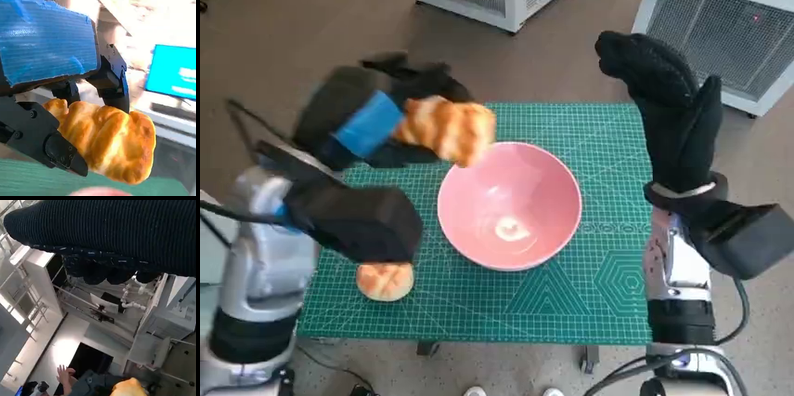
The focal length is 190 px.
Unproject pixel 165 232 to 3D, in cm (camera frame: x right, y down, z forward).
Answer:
(2.3, -2.2, 6.6)

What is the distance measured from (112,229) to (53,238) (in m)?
0.027

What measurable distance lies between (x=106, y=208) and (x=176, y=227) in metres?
0.025

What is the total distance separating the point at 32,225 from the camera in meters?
0.084

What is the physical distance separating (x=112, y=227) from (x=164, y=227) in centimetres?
1.8

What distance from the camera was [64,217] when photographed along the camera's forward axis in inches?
3.07

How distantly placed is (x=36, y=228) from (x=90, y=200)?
0.086ft

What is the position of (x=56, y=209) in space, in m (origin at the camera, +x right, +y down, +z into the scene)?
(-0.017, -0.036, 0.079)

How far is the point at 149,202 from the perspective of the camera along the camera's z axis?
6.6cm

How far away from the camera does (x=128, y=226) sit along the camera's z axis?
7.0 cm

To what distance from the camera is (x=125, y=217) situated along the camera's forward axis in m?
0.070

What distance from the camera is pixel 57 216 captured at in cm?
7.9

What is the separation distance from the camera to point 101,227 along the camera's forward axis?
0.073 metres

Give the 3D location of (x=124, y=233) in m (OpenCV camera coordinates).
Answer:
(0.010, -0.024, 0.071)

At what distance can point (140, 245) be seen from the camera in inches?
2.78

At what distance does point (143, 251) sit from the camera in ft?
0.234

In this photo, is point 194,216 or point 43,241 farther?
point 43,241
